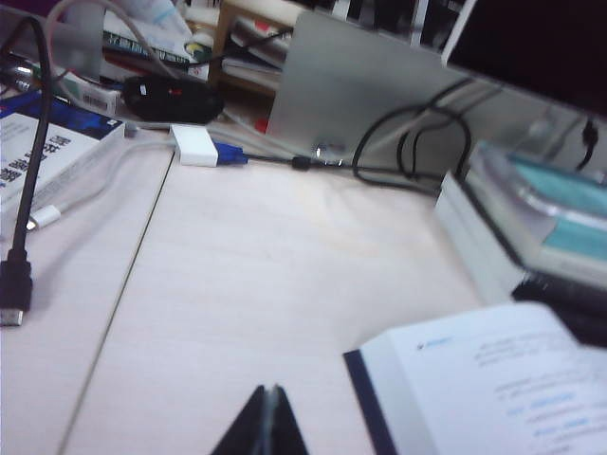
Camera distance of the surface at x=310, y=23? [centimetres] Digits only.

47.2

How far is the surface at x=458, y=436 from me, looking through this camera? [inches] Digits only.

10.1

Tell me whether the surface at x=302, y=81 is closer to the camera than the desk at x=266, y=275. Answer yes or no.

no

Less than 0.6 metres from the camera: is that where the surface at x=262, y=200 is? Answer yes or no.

yes

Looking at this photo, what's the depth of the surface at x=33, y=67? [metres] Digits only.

0.446

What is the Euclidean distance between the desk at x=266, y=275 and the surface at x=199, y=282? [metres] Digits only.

0.055

